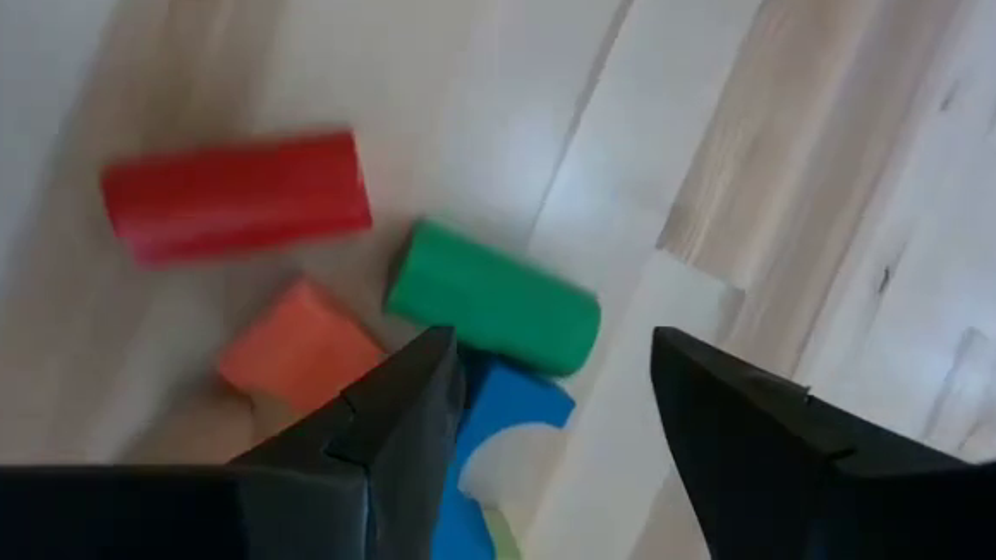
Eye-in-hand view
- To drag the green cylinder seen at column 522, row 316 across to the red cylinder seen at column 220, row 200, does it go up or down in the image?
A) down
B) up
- B) up
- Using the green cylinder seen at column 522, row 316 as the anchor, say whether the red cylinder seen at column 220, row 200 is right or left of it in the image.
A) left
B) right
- A) left
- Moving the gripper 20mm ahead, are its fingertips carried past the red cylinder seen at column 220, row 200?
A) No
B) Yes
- A) No
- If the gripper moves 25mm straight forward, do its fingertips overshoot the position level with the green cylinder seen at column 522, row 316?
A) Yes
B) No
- B) No
